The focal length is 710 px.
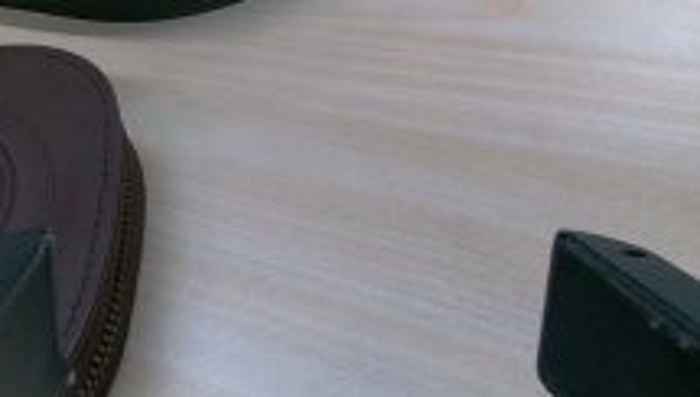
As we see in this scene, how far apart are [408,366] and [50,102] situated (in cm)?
10.3

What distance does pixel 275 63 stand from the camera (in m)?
0.203

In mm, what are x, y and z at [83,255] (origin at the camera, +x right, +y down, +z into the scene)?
(-55, 12, 138)

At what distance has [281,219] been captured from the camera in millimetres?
173

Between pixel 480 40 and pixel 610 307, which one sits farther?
pixel 480 40

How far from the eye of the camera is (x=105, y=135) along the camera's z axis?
0.157 meters

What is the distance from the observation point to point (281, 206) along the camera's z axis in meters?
0.176

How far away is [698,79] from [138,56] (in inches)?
5.93

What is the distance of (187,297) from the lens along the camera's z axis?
161mm

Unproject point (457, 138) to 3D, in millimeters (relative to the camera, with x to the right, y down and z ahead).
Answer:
(26, -15, 186)

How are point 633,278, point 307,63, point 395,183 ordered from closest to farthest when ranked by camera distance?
1. point 633,278
2. point 395,183
3. point 307,63

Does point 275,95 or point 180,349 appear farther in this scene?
point 275,95

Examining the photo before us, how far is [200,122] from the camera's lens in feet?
0.631

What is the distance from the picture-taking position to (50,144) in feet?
0.508

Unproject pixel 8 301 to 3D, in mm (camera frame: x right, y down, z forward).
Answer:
(-39, 12, 75)

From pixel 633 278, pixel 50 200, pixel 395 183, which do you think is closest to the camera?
pixel 633 278

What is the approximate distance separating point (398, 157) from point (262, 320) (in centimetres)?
5.5

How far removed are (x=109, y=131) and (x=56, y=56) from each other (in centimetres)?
3.1

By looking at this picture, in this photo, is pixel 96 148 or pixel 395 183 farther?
pixel 395 183

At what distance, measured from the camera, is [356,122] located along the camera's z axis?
0.624 ft

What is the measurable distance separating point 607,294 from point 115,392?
106 mm

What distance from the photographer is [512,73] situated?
19.8cm

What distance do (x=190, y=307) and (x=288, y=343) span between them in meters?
0.025
